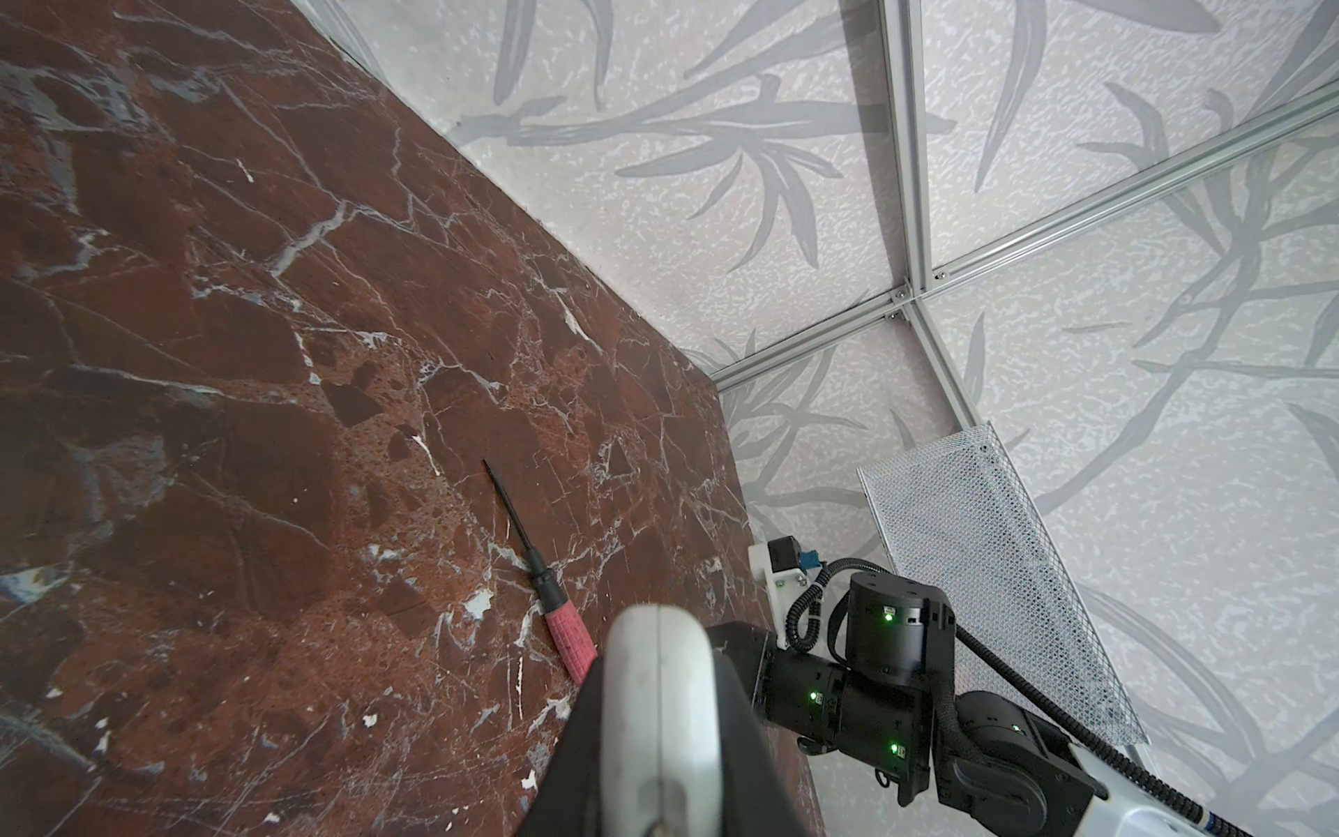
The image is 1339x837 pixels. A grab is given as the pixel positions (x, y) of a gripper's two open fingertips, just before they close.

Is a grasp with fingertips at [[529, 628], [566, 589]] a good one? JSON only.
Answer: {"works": true}

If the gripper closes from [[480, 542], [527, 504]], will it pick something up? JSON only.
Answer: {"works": false, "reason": "slips"}

